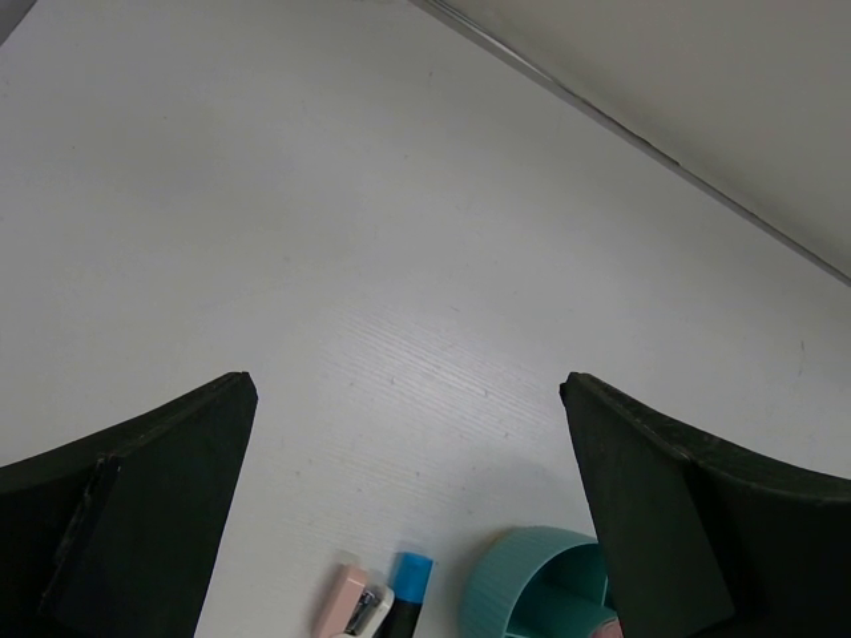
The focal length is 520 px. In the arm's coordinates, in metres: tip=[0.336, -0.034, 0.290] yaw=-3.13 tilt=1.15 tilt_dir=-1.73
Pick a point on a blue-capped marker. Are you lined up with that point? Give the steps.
Blue-capped marker: pixel (411, 585)
Spot straight below the gripper: (295, 424)
Offset right in the picture ~ 0.093 m
Offset up in the picture ~ -0.122 m
Picture right, in the arm's axes = (cos(yaw), sin(yaw)) = (cos(-3.13), sin(-3.13)) = (-1.000, -0.012)
Picture up, in the arm's axes = (-sin(yaw), cos(yaw)) = (0.012, -1.000)
Move = offset right * picture right + offset up * picture up = 0.093 * (-1.000, -0.012) + (-0.122) * (0.012, -1.000) = (-0.094, 0.121) m
Target = tip + move = (0.336, -0.034) + (-0.094, 0.121) = (0.242, 0.087) m
Distance to move = sqrt((-0.094)**2 + 0.121**2) = 0.153 m
Lined up (within 0.02 m)? 0.153 >= 0.02, so no
